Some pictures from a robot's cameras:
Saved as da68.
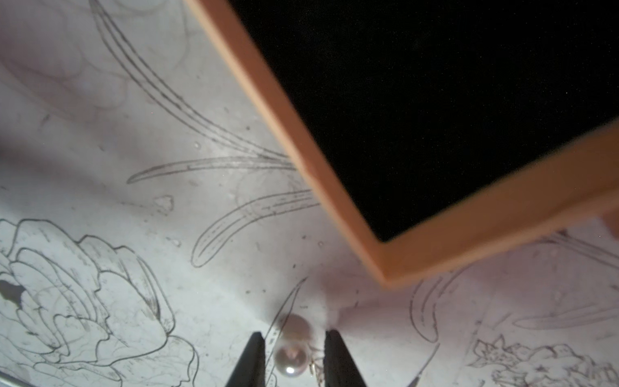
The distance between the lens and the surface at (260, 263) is 0.092 m.
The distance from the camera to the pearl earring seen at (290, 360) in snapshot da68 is 0.105 m.
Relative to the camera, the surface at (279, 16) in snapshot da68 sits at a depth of 0.060 m.
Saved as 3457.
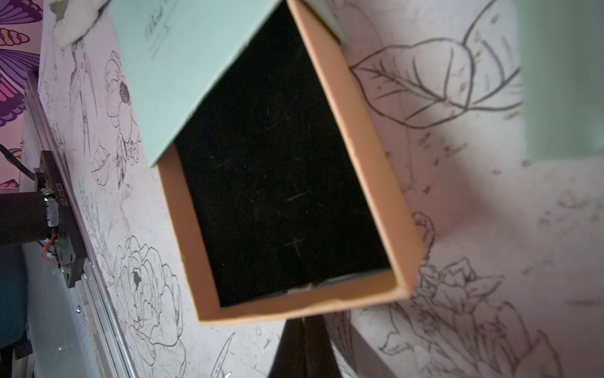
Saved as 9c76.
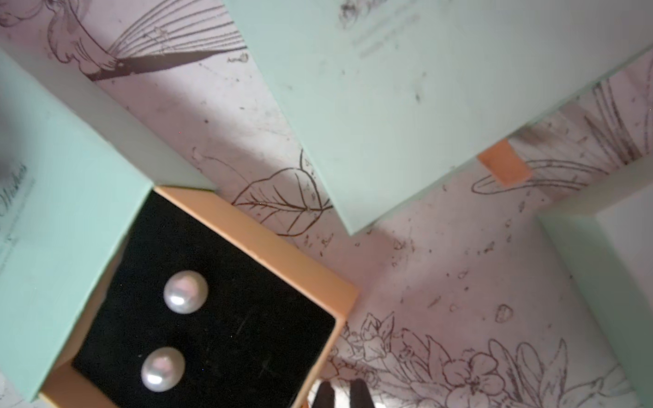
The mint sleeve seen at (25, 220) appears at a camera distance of 0.116 m.
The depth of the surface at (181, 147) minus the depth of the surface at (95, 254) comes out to 0.034 m.
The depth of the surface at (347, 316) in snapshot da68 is 0.099 m.
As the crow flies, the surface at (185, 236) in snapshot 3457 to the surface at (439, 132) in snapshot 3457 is 0.103 m.
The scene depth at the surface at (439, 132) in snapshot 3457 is 0.071 m.
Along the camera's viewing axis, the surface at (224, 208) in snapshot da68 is 0.084 m out.
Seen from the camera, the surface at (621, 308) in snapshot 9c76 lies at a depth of 0.078 m.
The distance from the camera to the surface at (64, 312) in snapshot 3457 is 0.343 m.
